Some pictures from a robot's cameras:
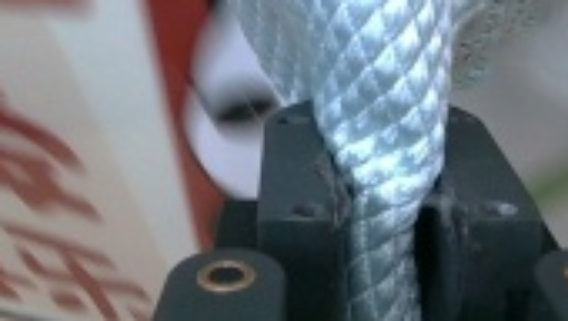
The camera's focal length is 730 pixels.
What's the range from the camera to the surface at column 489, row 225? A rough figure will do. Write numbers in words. seventy-four millimetres
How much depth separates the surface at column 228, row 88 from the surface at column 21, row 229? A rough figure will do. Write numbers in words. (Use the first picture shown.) seventy-five millimetres
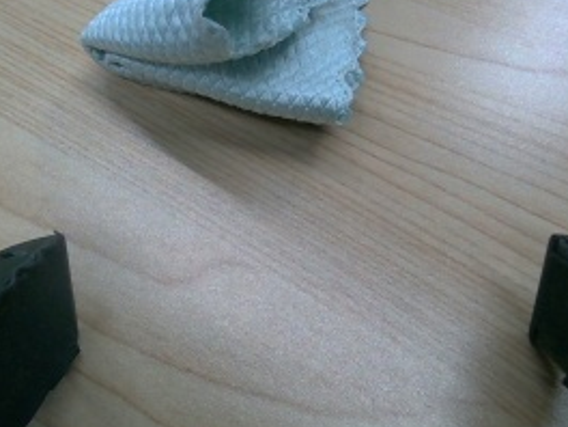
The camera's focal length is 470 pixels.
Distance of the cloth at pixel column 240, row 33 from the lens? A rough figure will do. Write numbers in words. ninety-one millimetres
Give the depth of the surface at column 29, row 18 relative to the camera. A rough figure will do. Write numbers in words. one hundred thirty-three millimetres
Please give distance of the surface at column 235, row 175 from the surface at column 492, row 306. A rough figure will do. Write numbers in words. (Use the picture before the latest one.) one hundred millimetres
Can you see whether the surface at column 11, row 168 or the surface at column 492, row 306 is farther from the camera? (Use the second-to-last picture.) the surface at column 11, row 168
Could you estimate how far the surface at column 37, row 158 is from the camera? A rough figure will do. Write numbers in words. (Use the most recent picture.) one hundred ten millimetres
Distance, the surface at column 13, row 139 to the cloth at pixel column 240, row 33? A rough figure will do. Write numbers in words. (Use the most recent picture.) sixty-four millimetres
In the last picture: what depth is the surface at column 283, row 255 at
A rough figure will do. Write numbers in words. one hundred millimetres
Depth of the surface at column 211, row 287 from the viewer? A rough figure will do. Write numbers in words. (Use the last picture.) ninety-six millimetres
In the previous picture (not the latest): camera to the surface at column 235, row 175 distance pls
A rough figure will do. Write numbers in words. one hundred seventy-one millimetres
